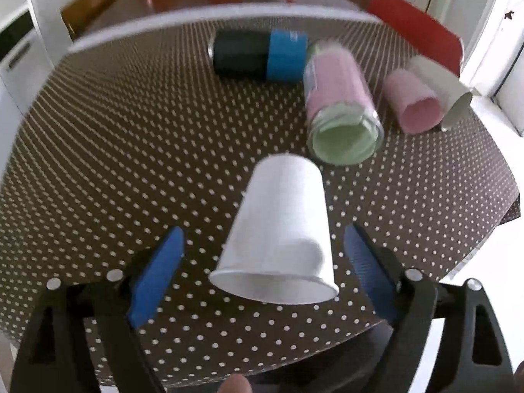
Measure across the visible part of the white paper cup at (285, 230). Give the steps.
True size ≈ 5.9 cm
Edge pixels: (226, 239), (328, 224)
Size in pixels = √((328 − 226)² + (239 − 224)²) = 103 px
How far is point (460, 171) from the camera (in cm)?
23.7
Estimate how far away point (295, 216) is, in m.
0.122
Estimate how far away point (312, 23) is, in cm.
44.3
